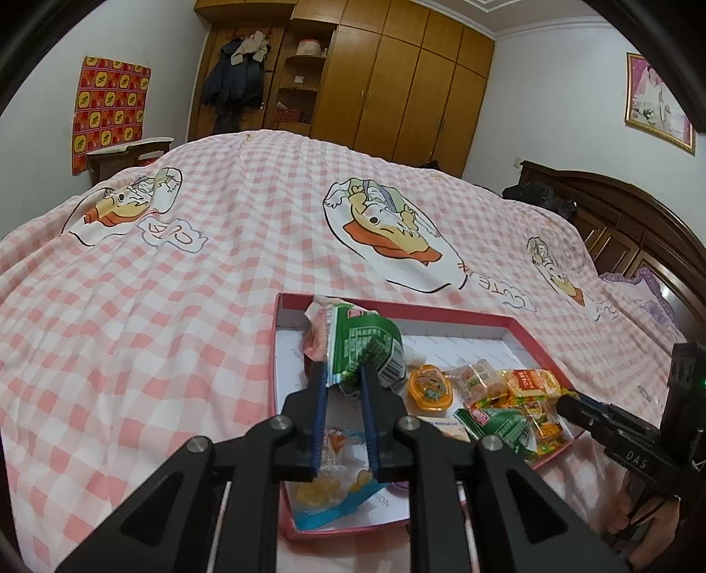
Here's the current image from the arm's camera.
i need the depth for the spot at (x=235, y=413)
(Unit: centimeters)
Somewhere near 14.4 cm.
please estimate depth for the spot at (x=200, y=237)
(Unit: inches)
12.9 in, roughly.
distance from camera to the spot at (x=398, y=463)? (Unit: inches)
It's about 2.5 in away.
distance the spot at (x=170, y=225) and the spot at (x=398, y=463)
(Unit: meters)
It comes to 0.411 m.
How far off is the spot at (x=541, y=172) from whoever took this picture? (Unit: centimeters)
137.7 cm from the camera.
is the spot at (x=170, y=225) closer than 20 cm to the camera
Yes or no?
no
